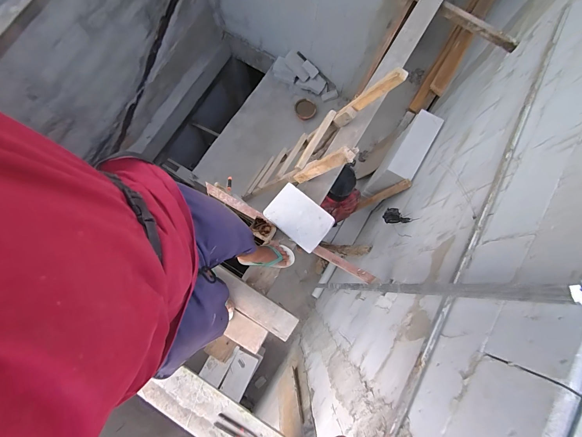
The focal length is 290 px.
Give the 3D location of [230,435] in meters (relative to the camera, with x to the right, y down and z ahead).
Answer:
(-0.245, 0.874, 1.157)

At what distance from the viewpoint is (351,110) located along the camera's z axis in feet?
4.474

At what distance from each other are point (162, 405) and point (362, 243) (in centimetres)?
171.1

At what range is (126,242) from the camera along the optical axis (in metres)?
0.316

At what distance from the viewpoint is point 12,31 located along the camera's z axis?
159.7 centimetres

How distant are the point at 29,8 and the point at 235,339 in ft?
6.871

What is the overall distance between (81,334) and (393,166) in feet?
7.445

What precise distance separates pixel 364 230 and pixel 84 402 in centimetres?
275.3

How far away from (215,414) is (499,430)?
3.368 feet

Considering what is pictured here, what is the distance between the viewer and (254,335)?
4.126ft

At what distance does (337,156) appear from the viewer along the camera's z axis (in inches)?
39.43

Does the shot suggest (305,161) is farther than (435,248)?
Yes

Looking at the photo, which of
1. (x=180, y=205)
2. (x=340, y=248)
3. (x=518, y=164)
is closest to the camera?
(x=180, y=205)

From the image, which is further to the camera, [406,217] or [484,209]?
[406,217]

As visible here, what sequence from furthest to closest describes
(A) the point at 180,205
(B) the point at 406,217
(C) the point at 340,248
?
(C) the point at 340,248, (B) the point at 406,217, (A) the point at 180,205

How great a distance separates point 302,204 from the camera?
4.398 feet

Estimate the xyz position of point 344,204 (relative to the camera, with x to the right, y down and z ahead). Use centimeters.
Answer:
(37.2, -9.9, 200.0)

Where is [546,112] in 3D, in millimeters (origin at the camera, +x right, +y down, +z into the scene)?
(895, -369, 1004)

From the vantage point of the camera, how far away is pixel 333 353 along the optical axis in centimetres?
157.7

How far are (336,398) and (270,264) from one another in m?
0.627

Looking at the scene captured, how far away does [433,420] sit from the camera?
2.185 ft

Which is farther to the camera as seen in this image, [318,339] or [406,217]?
[318,339]

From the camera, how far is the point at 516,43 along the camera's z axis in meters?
1.669
